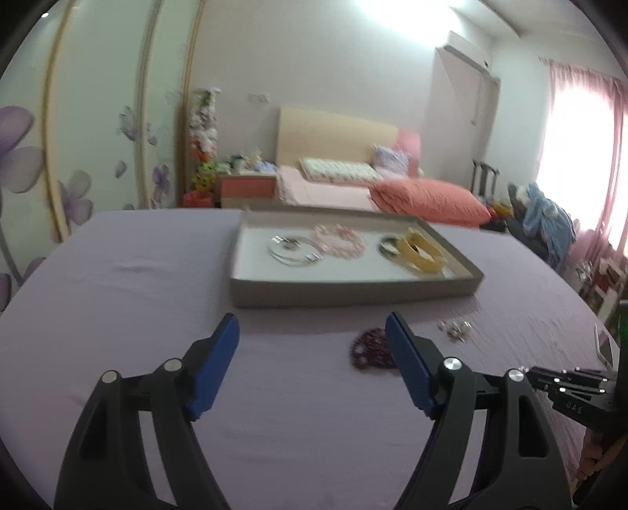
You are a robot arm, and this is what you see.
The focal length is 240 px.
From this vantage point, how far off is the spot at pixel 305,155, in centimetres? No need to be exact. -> roughly 207 cm
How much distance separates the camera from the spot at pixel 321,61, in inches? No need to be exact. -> roughly 66 in
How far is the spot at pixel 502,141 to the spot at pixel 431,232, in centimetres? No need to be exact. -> roughly 304 cm
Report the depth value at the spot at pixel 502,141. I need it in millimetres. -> roughly 2058 mm
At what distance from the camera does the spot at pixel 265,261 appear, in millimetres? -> roughly 301 mm
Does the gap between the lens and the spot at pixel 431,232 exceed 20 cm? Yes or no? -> yes
